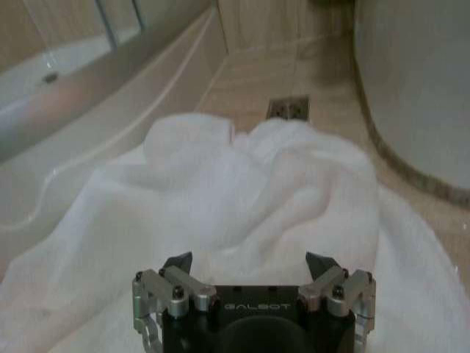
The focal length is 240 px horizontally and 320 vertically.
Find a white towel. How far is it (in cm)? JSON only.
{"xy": [276, 193], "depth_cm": 29.6}
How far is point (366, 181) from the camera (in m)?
0.320
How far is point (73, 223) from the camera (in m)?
0.418
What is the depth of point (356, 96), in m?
0.551
